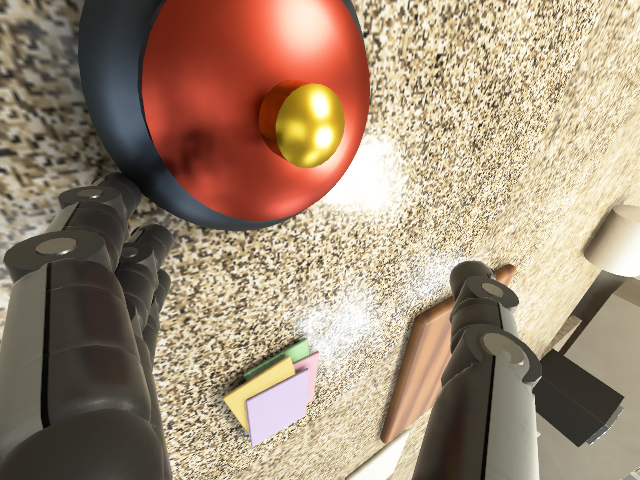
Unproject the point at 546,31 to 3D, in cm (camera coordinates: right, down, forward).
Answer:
(18.6, -17.2, 24.1)

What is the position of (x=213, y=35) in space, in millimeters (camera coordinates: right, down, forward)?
(-31, -60, 86)

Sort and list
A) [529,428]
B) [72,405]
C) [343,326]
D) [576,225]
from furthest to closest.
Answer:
[576,225], [343,326], [529,428], [72,405]

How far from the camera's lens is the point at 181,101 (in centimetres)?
9.0

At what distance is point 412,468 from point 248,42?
1.230 metres

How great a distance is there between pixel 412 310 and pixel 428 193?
0.543 feet

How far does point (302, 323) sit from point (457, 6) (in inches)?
9.86

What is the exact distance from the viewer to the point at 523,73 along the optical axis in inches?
9.91

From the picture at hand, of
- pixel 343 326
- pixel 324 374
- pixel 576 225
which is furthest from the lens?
pixel 576 225

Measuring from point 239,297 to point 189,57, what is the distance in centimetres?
14.9

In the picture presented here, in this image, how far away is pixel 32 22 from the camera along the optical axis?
96 mm

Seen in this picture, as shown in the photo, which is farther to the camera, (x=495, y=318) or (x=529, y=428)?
(x=495, y=318)

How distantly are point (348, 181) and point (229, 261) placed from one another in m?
0.096

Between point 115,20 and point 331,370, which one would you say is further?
point 331,370

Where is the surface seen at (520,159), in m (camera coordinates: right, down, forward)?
(0.222, -0.089, 0.325)

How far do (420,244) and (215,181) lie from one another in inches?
9.34

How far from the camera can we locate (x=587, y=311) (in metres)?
2.317

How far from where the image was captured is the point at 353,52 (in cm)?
11.3

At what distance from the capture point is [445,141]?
0.785 feet

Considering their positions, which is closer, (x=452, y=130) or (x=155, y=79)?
(x=155, y=79)

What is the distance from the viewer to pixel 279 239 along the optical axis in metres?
0.195

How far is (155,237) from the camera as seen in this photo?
4.78 inches

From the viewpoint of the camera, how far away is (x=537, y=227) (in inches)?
18.40
